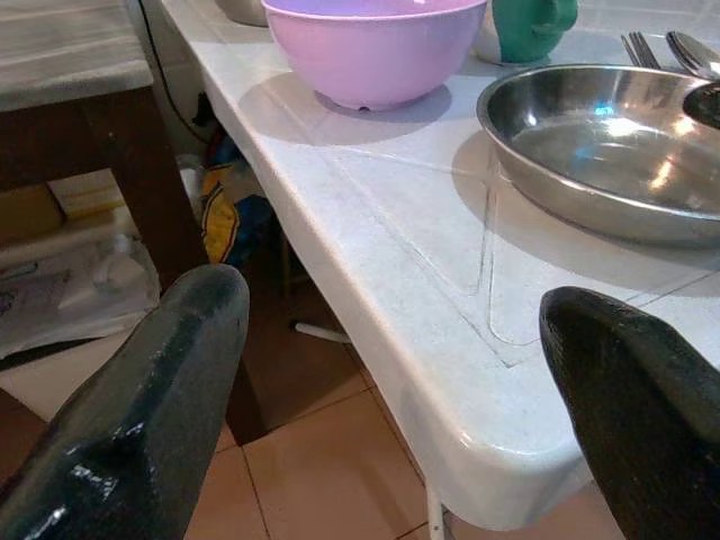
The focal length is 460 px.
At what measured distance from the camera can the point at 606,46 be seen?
41.3 centimetres

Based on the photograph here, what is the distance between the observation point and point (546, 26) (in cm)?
32.8

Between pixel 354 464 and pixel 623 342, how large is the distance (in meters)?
0.888

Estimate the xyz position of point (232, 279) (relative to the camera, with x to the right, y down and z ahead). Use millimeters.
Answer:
(-27, 2, 93)

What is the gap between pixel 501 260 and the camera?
19.6 cm

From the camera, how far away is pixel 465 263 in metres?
0.196

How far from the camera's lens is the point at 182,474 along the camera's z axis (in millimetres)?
68

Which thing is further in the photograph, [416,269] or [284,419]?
[284,419]

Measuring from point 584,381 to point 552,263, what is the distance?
0.120 metres

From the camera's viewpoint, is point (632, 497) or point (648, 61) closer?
point (632, 497)

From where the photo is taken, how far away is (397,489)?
2.769ft

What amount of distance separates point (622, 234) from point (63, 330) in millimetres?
881

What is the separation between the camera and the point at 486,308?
0.578 feet

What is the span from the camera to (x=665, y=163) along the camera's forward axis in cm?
24.7

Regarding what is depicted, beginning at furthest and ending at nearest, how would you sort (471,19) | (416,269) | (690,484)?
(471,19) > (416,269) > (690,484)

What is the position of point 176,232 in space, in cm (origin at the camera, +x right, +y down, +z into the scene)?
(-21.9, -4.3, 52.9)

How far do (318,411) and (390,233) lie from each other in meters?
0.812

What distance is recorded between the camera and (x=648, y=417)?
66 millimetres

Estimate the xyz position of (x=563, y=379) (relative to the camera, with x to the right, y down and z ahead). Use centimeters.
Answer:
(3.9, 2.2, 9.0)

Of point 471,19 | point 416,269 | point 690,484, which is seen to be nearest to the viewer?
point 690,484

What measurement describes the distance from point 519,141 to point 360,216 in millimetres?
112

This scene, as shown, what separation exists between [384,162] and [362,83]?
0.188 ft

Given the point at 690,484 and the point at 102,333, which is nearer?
the point at 690,484
